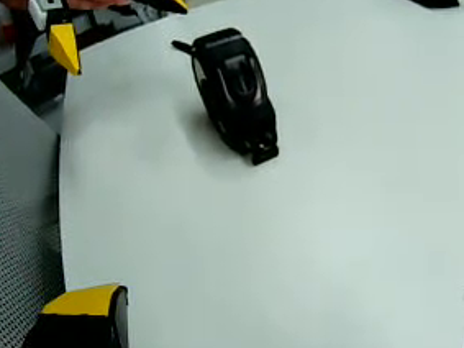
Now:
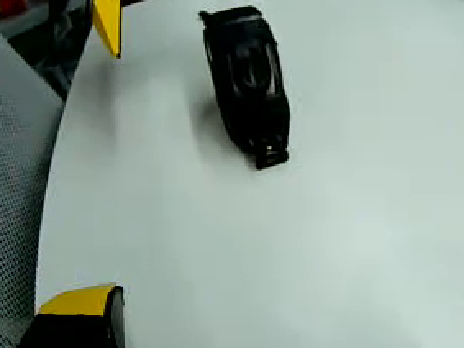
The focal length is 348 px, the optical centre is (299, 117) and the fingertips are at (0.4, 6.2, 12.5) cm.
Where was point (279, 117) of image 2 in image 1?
[266, 119]
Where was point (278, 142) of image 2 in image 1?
[269, 140]
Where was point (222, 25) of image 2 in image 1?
[207, 46]
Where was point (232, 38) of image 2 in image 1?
[220, 55]
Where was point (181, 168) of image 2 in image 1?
[182, 173]
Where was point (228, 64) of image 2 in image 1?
[220, 77]
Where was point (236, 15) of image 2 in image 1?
[219, 37]
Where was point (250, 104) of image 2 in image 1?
[239, 111]
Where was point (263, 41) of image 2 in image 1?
[247, 56]
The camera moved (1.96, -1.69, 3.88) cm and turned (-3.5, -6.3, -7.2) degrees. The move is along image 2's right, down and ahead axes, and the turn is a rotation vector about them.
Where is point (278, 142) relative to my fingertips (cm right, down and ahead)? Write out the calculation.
Match in image 1: (269, 140)
Lens distortion: small
Without the rotation = (269, 140) rotated by (3.5, 6.3, 7.2) degrees = (306, 117)
Parallax in x = 306 - 278 = 28 px
Pixels from centre = 306 - 299 = 7 px
Depth = (focal length * move right - pixels from centre * move ahead) / parallax = (348 * 1.96 - 7 * 3.88) / 28 = (682.08 - 27.16) / 28 = 654.92 / 28 = 23.4 cm
Right of the camera = (x - centre x) * depth / focal length = (278 - 299) * 23.4 / 348 = -1.4 cm
Down from the camera = (y - centre y) * depth / focal length = (142 - 117) * 23.4 / 348 = 1.7 cm
Offset = (right, down, depth) - fingertips = (-1.4, 1.7, 23.4) - (0.4, 6.2, 12.5) = (-1.8, -4.5, 10.9) cm
Between the fingers? no
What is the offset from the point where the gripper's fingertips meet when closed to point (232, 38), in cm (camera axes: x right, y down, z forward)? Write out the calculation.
Match in image 1: (220, 55)
Lens distortion: small
Without the rotation = (220, 55) rotated by (3.5, 6.3, 7.2) degrees = (268, 27)
Parallax in x = 268 - 232 = 36 px
Pixels from centre = 268 - 299 = -31 px
Depth = (focal length * move right - pixels from centre * move ahead) / parallax = (348 * 1.96 - (-31) * 3.88) / 36 = (682.08 - (-120.28)) / 36 = 802.36 / 36 = 22.3 cm
Right of the camera: about -4.4 cm
Down from the camera: about -5.2 cm
Offset = (right, down, depth) - fingertips = (-4.4, -5.2, 22.3) - (0.4, 6.2, 12.5) = (-4.8, -11.4, 9.8) cm
Between the fingers? no
